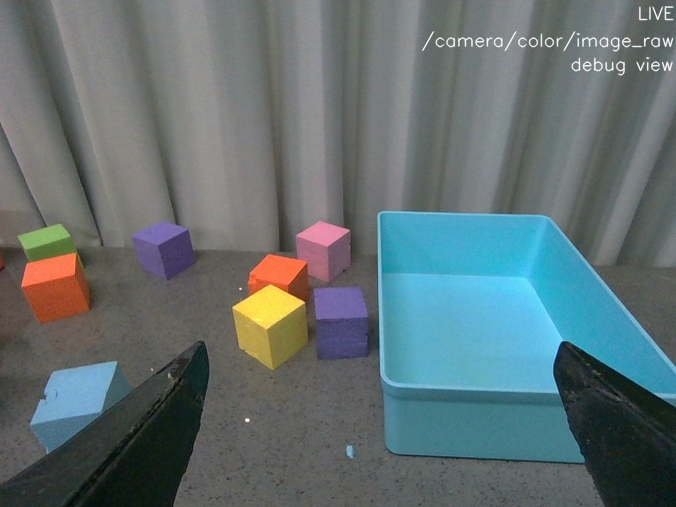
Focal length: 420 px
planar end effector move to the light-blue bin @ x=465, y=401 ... right: 9.1 cm; down: 19.2 cm
